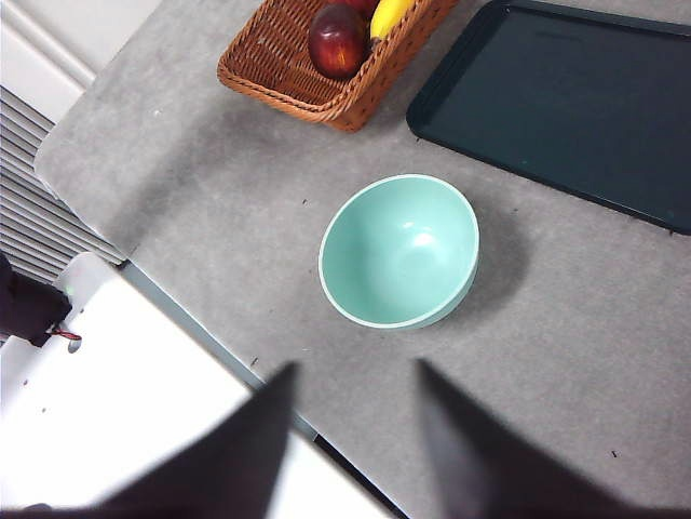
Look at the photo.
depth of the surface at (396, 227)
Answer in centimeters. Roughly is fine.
39cm.
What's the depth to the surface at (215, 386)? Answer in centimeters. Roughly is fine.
42cm.
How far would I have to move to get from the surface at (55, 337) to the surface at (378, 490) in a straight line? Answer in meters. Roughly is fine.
0.40m.
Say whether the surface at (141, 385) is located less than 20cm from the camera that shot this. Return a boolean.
False
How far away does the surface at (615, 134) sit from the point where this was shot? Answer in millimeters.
368mm.
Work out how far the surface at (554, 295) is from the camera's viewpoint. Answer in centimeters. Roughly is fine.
34cm.
